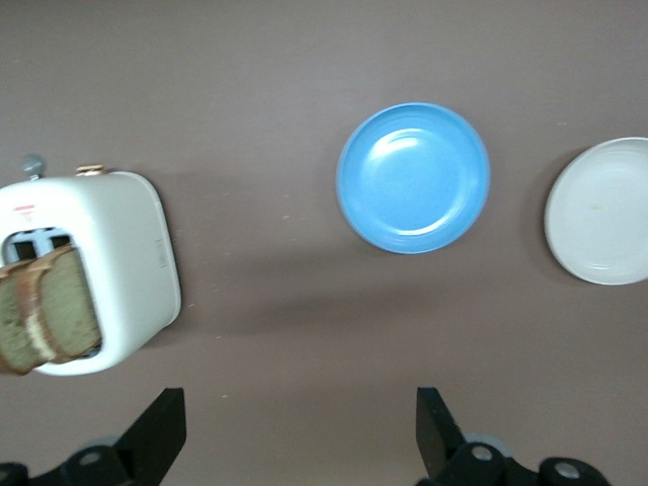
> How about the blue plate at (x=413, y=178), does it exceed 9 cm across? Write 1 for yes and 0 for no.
1
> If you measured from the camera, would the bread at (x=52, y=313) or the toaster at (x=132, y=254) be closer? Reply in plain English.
It looks like the bread is nearer.
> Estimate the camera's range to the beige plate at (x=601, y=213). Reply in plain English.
It's 53.7 cm away.
